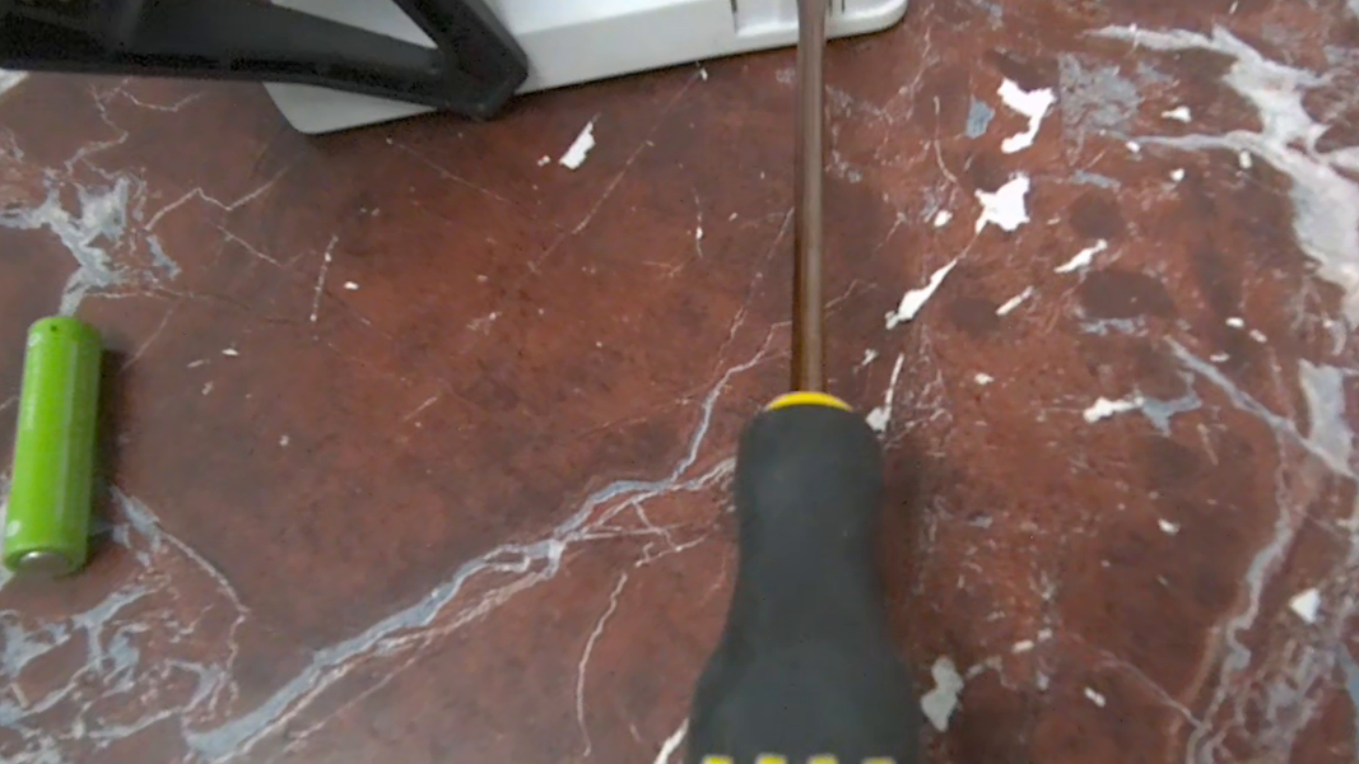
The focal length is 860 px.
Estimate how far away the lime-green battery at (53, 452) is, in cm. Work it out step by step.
Actual size: about 4.4 cm
Opposite edges: (41, 573), (67, 317)
Apparent size = sqrt((67 - 41)^2 + (573 - 317)^2) = 257 px
Distance = focal length * actual size / apparent size = 860 * 4.4 / 257 = 14.7 cm
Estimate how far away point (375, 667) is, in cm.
12.9
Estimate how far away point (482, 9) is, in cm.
15.4
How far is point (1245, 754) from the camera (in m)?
0.113
